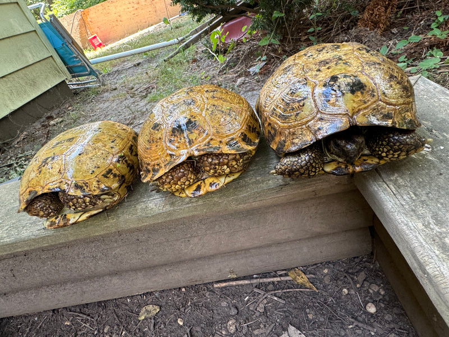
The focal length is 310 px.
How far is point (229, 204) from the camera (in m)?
1.185
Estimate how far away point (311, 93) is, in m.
1.032
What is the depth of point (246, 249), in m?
1.390
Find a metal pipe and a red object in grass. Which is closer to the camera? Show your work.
Metal pipe: pixel (135, 51), depth ~ 344.4 cm
Red object in grass: pixel (236, 28), depth ~ 253.6 cm
Depths: 253.6 < 344.4
Closer: red object in grass
